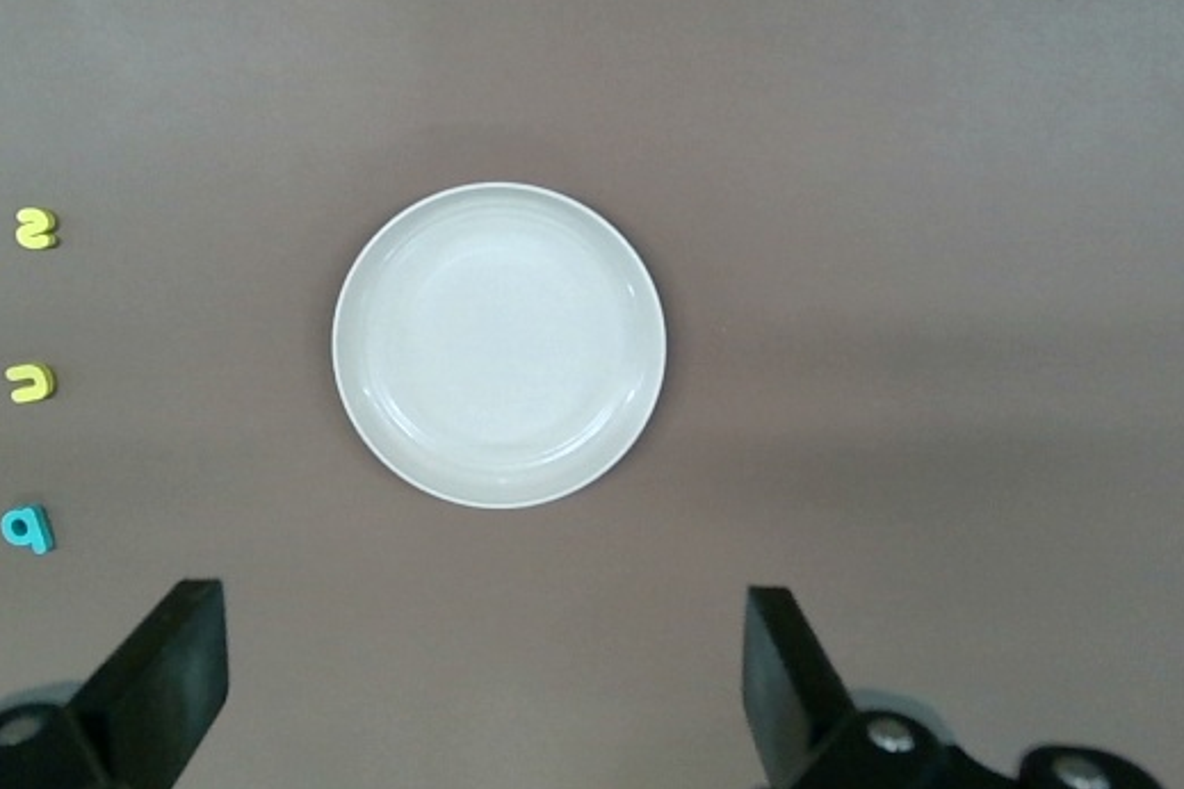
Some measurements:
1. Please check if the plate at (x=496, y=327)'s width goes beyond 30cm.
no
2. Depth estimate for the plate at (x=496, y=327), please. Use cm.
54.2cm
